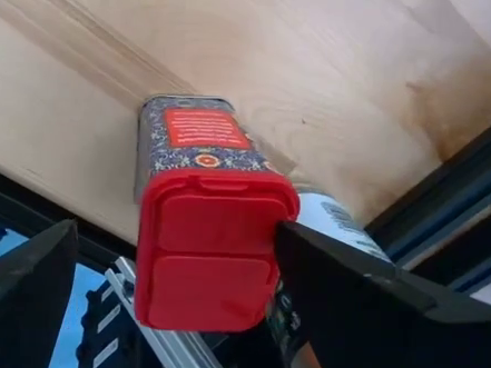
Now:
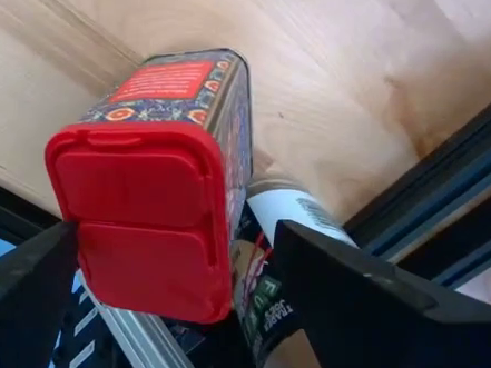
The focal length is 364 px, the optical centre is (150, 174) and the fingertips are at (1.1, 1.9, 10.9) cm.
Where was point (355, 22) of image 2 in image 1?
[375, 31]
